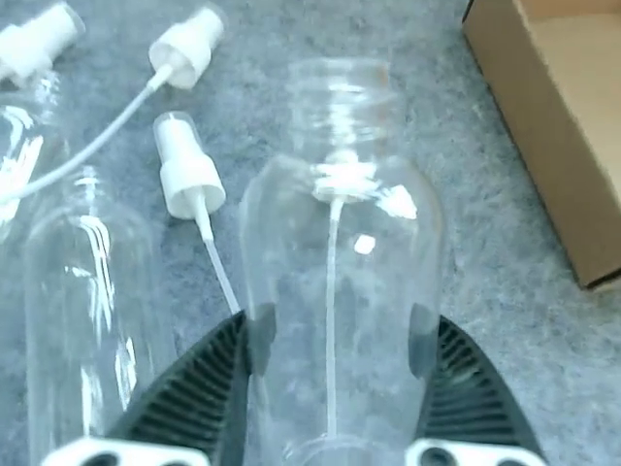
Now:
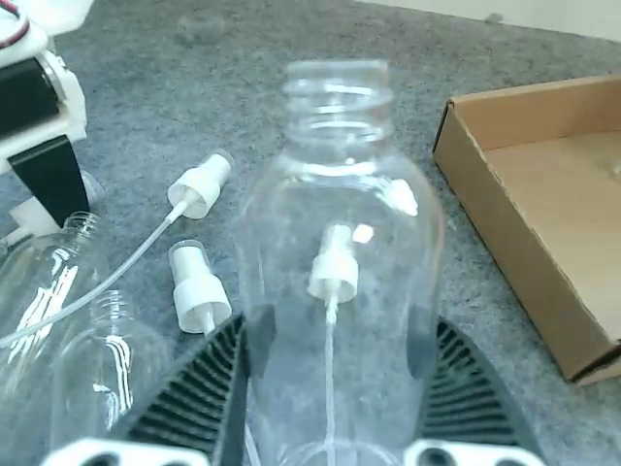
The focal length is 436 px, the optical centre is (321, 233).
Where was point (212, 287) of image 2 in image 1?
[204, 169]
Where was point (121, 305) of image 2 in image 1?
[98, 183]
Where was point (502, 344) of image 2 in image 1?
[517, 245]
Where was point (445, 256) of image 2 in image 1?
[466, 148]
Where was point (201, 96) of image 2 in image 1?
out of view
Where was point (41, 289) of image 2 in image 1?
[5, 158]
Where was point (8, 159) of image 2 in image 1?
out of view
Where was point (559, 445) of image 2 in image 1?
[565, 350]
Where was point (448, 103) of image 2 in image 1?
out of view
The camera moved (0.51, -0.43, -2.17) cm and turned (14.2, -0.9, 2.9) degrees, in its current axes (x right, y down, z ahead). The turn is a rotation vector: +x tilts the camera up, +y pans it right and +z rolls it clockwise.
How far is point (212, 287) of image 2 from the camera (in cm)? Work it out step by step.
Same point in image 1: (204, 169)
Lens distortion: small
With the camera's turn undone = (204, 169) rotated by (-14.2, 0.9, -2.9) degrees = (211, 283)
Disparity in y = 283 − 287 = -4 px, too small to triangulate
Depth by eye ≈ 19.1 cm
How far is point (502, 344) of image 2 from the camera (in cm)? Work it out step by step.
Same point in image 1: (517, 245)
Lens distortion: small
With the camera's turn undone = (517, 245) rotated by (-14.2, 0.9, -2.9) degrees = (536, 346)
Disparity in x = 536 − 502 = 34 px
Pixels from centre = 536 − 321 = 215 px
Depth = (focal length × move right − pixels from centre × move ahead) / disparity = (436 × 0.51 − 215 × (-2.17)) / 34 = (222.36 − (-466.55)) / 34 = 688.91 / 34 = 20.3 cm
